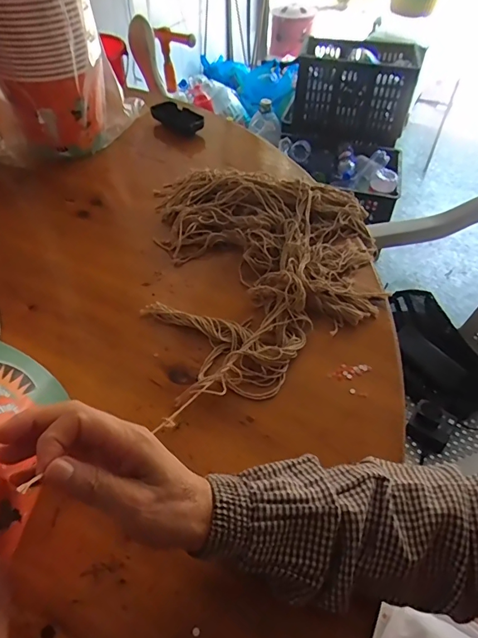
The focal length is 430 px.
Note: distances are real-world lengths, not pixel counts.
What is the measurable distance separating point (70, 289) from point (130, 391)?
17.2cm

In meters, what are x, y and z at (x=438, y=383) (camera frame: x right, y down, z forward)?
(0.407, 0.132, 0.880)

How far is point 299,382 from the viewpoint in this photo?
0.442 metres

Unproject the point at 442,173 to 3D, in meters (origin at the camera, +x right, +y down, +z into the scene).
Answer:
(1.021, -0.728, 2.164)

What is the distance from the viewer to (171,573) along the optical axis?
1.080 ft

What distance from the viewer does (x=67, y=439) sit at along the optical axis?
0.814ft

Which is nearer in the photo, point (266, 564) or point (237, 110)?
point (266, 564)

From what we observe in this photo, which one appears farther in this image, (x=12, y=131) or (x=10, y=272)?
(x=12, y=131)

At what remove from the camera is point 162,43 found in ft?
4.661

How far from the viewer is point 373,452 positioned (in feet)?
1.288

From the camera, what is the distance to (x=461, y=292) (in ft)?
5.271

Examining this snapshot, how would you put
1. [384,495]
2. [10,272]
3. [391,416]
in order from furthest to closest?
[10,272] > [391,416] > [384,495]

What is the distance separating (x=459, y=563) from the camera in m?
0.287

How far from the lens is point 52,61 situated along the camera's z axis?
59.0 cm

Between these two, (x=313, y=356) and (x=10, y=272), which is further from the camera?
(x=10, y=272)

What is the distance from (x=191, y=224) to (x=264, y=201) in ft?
0.354

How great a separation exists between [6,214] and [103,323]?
28.0 centimetres

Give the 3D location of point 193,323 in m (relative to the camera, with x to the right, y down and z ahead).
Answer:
(-0.051, 0.005, 0.480)

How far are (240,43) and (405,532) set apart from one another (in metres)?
2.772

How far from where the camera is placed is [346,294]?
0.511 m

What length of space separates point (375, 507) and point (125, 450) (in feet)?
0.587

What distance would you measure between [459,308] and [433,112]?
4.989 feet

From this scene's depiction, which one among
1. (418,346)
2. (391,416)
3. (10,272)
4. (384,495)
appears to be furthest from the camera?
(418,346)
